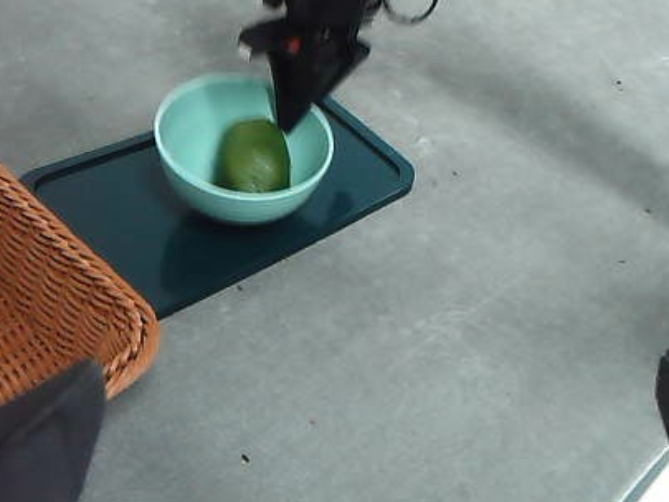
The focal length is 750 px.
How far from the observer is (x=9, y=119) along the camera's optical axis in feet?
1.998

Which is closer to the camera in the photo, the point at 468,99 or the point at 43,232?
the point at 43,232

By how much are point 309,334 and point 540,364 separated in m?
0.155

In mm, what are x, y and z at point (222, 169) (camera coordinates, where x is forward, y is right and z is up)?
(548, -81, 60)

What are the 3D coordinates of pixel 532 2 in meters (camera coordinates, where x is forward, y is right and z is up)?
(0.857, 0.234, 0.294)

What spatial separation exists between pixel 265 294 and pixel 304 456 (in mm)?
120

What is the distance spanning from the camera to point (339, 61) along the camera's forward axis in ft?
1.711

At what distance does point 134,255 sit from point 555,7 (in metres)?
0.591

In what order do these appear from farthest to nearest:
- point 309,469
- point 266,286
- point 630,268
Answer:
point 630,268 > point 266,286 > point 309,469

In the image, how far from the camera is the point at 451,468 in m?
0.443

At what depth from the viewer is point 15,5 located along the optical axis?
2.370 ft

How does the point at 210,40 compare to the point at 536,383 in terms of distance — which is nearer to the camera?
the point at 536,383

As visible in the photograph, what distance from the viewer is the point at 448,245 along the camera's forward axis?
1.860ft

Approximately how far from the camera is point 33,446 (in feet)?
0.348

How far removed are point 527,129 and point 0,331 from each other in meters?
0.462

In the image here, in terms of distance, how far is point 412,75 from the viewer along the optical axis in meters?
0.720

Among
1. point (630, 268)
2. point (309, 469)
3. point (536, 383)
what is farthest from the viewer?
point (630, 268)

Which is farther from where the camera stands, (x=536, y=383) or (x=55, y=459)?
(x=536, y=383)

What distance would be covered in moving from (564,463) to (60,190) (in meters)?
0.391

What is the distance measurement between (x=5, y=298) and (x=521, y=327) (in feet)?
1.092

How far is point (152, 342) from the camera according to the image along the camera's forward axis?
1.341 ft

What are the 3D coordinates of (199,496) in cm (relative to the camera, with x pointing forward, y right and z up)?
(41.8, -7.1, -13.0)

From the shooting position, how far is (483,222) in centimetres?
58.9
